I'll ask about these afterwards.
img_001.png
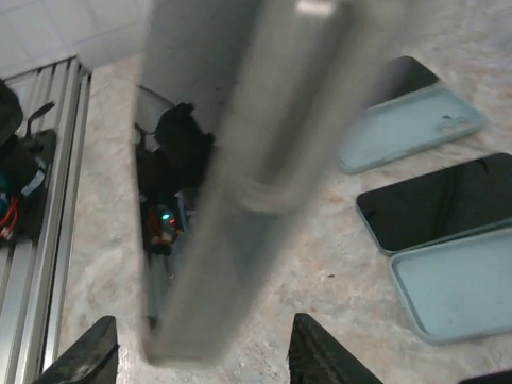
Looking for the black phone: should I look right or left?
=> right
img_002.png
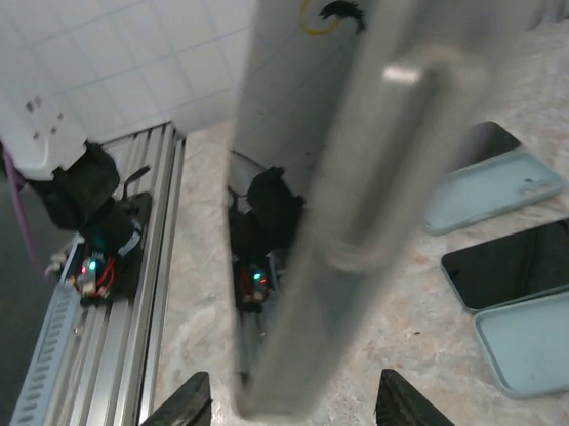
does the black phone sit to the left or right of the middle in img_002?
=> right
